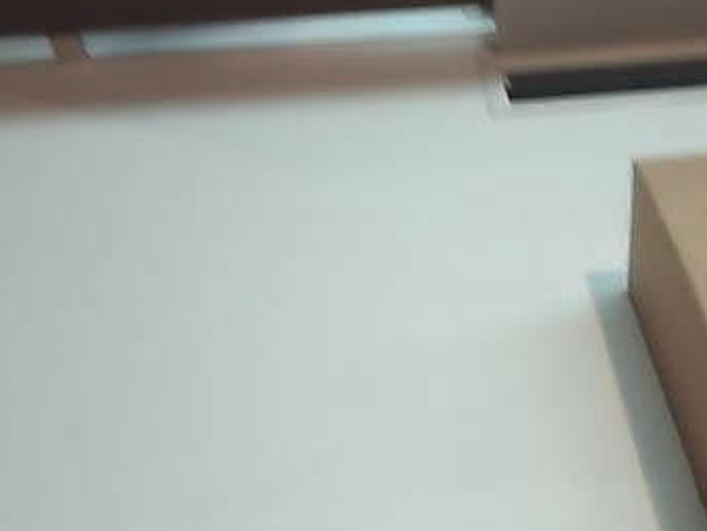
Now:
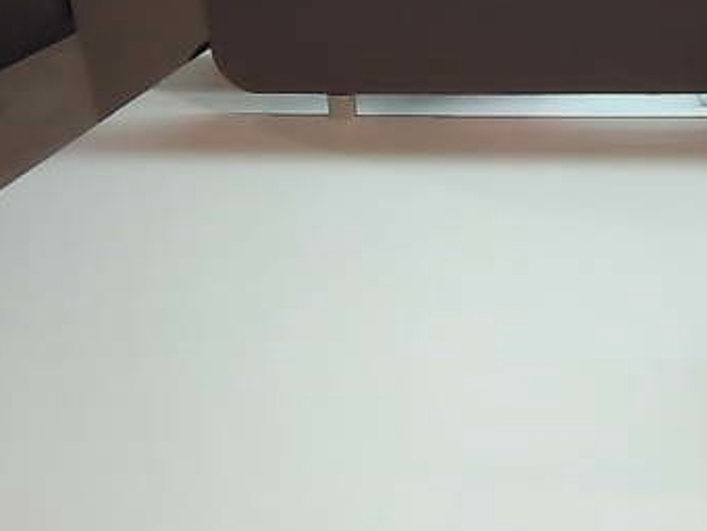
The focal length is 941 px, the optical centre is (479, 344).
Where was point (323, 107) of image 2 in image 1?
[47, 50]
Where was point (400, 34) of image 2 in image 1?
out of view
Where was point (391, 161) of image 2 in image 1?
[125, 115]
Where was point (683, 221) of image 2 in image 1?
[441, 162]
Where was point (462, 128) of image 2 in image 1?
[207, 65]
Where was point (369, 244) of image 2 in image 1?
[95, 226]
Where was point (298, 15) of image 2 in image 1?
out of view
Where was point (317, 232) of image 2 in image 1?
[34, 216]
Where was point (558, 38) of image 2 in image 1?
out of view
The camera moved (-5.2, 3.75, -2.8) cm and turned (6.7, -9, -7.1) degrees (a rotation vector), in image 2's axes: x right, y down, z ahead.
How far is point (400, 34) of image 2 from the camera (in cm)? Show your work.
In image 1: out of view, so can't triangulate
Depth by eye ~ 74.1 cm
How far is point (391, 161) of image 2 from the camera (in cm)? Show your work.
In image 1: (125, 115)
Lens distortion: small
Without the rotation = (125, 115) rotated by (-6.7, 9, 7.1) degrees = (313, 206)
Parallax in x = 313 - 391 = -78 px
Pixels from centre = 313 - 479 = -166 px
Depth = (focal length * move right - pixels from centre * move ahead) / parallax = (941 * (-5.2) - (-166) * (-2.8)) / (-78) = (-4893.2 - 464.8) / (-78) = -5358 / (-78) = 68.7 cm
